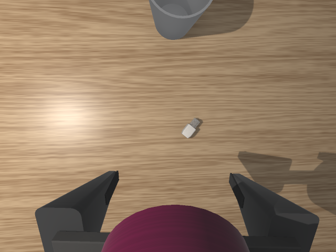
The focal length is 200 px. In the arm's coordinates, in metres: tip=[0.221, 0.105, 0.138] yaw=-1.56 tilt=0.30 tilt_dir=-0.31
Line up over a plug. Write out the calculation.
Plug: at (190, 128)
Where the gripper would land: (160, 141)
Gap right in the picture ≈ 0.050 m
Gap up in the picture ≈ 0.025 m
Picture right, in the arm's axes = (cos(yaw), sin(yaw)) = (cos(-1.56), sin(-1.56)) = (0.011, -1.000)
Picture up, in the arm's axes = (-sin(yaw), cos(yaw)) = (1.000, 0.011)
Move = gap right × picture right + gap up × picture up = 0.050 × (0.011, -1.000) + 0.025 × (1.000, 0.011) = (0.026, -0.050) m
Goal = tip + move = (0.221, 0.105) + (0.026, -0.050) = (0.247, 0.055) m
Length of the move = √(0.026² + (-0.050)²) = 0.056 m
Lined up to begin with (within 0.02 m)? 0.056 ≥ 0.02, so no
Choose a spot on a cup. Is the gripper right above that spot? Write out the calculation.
Cup: at (176, 23)
Where the gripper would land: (160, 141)
Gap right in the picture ≈ 0.014 m
Gap up in the picture ≈ 0.169 m
Picture right, in the arm's axes = (cos(yaw), sin(yaw)) = (cos(-1.56), sin(-1.56)) = (0.011, -1.000)
Picture up, in the arm's axes = (-sin(yaw), cos(yaw)) = (1.000, 0.011)
Move = gap right × picture right + gap up × picture up = 0.014 × (0.011, -1.000) + 0.169 × (1.000, 0.011) = (0.169, -0.012) m
Goal = tip + move = (0.221, 0.105) + (0.169, -0.012) = (0.390, 0.093) m
Length of the move = √(0.169² + (-0.012)²) = 0.169 m
Lined up (within 0.02 m)? 0.169 ≥ 0.02, so no
